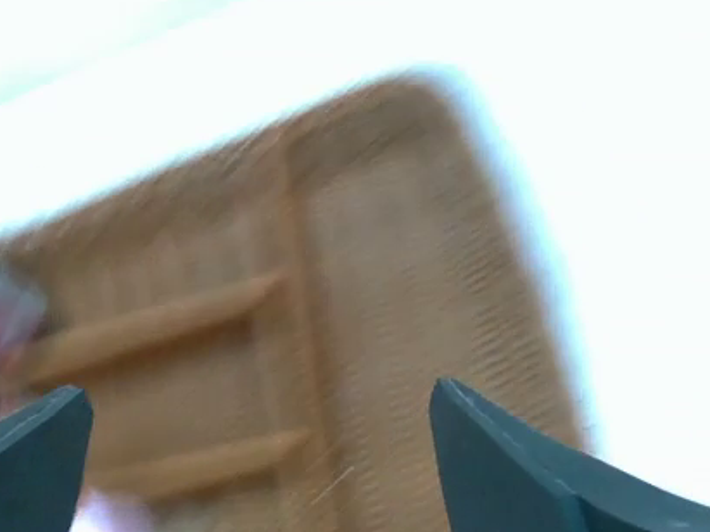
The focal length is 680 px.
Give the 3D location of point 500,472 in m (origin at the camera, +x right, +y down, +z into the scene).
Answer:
(0.022, 0.032, 0.105)

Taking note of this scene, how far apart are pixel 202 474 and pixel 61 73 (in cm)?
39.2

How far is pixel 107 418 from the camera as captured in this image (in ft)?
1.341

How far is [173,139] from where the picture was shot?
1.640ft

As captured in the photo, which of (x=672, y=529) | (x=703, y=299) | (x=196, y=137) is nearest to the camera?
(x=672, y=529)

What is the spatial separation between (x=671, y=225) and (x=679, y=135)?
0.053 metres

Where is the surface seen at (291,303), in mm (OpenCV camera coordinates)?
(-38, 22, 390)

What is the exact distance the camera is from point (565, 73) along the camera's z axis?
1.379 feet

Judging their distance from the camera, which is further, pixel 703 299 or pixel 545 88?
pixel 545 88

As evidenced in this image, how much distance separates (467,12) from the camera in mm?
462

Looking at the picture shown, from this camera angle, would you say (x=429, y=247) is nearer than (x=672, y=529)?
No

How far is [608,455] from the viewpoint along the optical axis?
326 millimetres

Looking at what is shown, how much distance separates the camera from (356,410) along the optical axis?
0.367 meters

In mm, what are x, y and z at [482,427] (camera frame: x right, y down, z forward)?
(21, 27, 115)

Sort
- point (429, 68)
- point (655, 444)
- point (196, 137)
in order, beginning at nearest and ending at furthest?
point (655, 444) → point (429, 68) → point (196, 137)

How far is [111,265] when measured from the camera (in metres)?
0.456

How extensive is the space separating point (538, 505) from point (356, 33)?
44.1 cm

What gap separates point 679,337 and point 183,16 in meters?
0.438

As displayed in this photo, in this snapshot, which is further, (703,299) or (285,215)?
(285,215)

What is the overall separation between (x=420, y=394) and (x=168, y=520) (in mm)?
161

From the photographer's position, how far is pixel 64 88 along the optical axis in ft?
1.863

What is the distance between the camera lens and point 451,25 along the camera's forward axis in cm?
46.2

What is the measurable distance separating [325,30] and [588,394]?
30.9 centimetres
